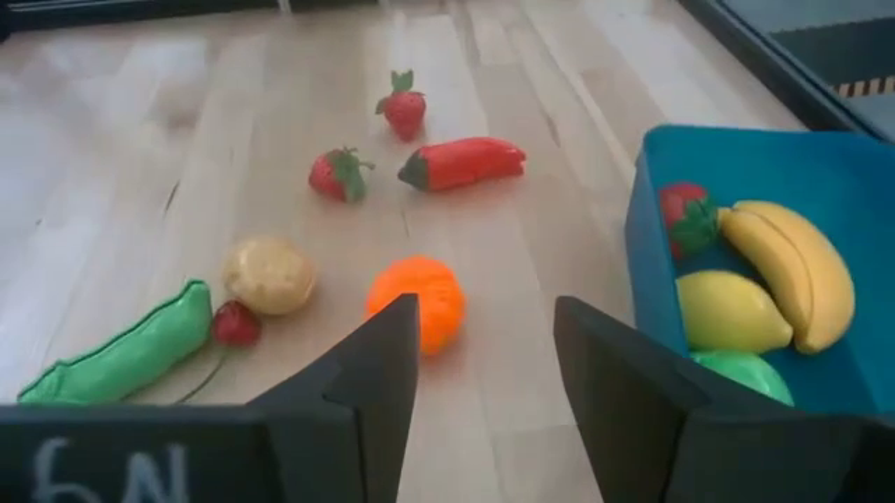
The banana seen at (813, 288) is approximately 1.4 inches in width.
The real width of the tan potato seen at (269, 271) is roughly 1.9 inches.
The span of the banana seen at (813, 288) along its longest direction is 3.2 inches.
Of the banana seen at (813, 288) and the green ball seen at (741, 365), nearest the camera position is the green ball.
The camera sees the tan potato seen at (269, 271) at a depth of 9.5 inches.
